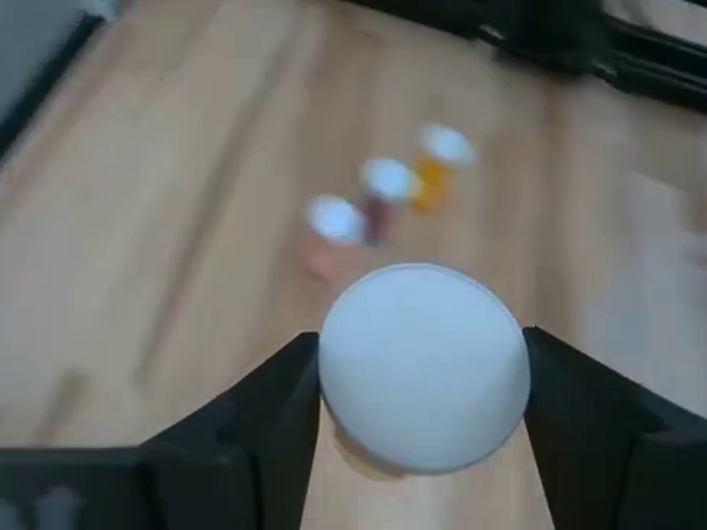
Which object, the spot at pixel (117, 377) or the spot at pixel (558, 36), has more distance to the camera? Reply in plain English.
The spot at pixel (558, 36), by depth.
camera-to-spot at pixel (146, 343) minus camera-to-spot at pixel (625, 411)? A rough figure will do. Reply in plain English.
Just about 21 centimetres.
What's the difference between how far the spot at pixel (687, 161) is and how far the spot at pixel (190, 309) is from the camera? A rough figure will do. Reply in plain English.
15 centimetres.
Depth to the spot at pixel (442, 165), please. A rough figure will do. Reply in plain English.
It's roughly 30 centimetres from the lens.
